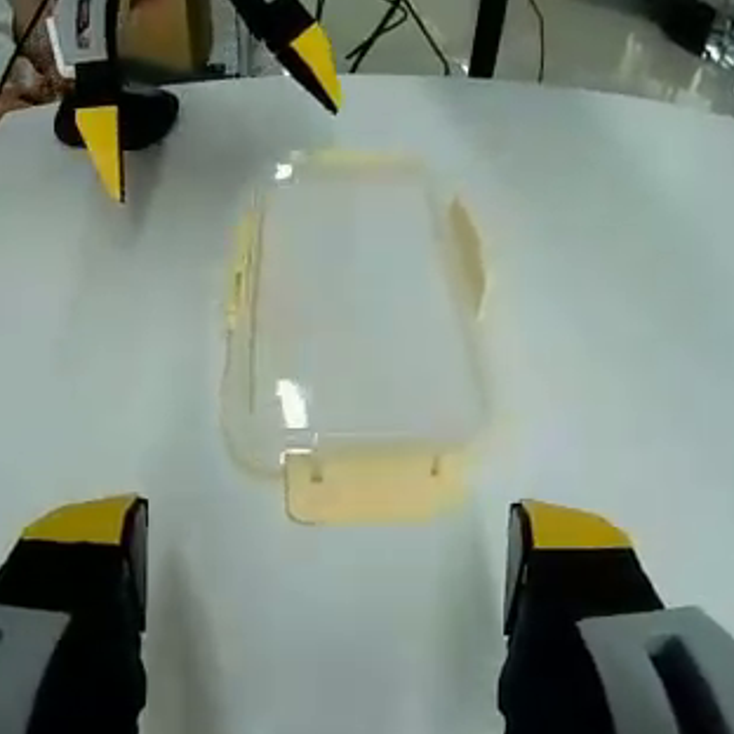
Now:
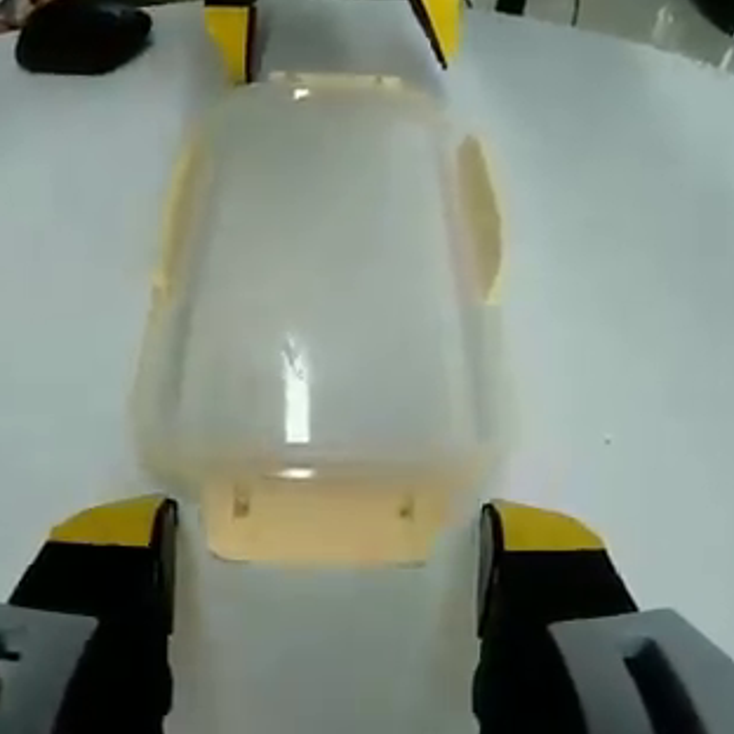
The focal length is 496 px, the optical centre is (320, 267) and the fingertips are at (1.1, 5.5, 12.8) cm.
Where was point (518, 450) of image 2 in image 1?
[513, 424]
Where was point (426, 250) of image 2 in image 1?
[429, 284]
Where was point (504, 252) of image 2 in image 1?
[487, 280]
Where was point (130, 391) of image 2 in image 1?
[212, 400]
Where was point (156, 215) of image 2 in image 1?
[213, 267]
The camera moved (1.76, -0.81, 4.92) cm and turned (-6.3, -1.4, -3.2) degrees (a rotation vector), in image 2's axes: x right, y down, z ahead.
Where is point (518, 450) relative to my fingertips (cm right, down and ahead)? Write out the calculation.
In image 1: (513, 424)
Lens distortion: large, but it mostly cancels out here
Without the rotation = (513, 424) rotated by (6.3, 1.4, 3.2) degrees = (514, 378)
Parallax in y = 378 - 450 = -72 px
Pixels from centre = 378 - 267 = 111 px
Depth = (focal length · move down - pixels from centre · move ahead) / parallax = (496 · (-0.81) - 111 · 4.92) / (-72) = (-401.76 - 546.12) / (-72) = -947.88 / (-72) = 13.2 cm
Right of the camera ≈ 5.9 cm
Down from the camera ≈ 5.4 cm
From the fingertips = (right, down, depth) - fingertips = (5.9, 5.4, 13.2) - (1.1, 5.5, 12.8) = (4.8, -0.1, 0.4) cm
Is that point where the fingertips would close? maybe
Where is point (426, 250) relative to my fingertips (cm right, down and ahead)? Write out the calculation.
In image 1: (429, 284)
Lens distortion: small
Without the rotation = (429, 284) rotated by (6.3, 1.4, 3.2) degrees = (442, 236)
Parallax in x = 442 - 426 = 16 px
Pixels from centre = 442 - 320 = 122 px
Depth = (focal length · move right - pixels from centre · move ahead) / parallax = (496 · 1.76 - 122 · 4.92) / 16 = (872.96 - 600.24) / 16 = 272.72 / 16 = 17.0 cm
Right of the camera = (x - centre x) · depth / focal length = (426 - 320) · 17.0 / 496 = 3.6 cm
Down from the camera = (y - centre y) · depth / focal length = (250 - 267) · 17.0 / 496 = -0.6 cm
From the fingertips = (right, down, depth) - fingertips = (3.6, -0.6, 17.0) - (1.1, 5.5, 12.8) = (2.5, -6.1, 4.2) cm
Is that point where the fingertips would close? no
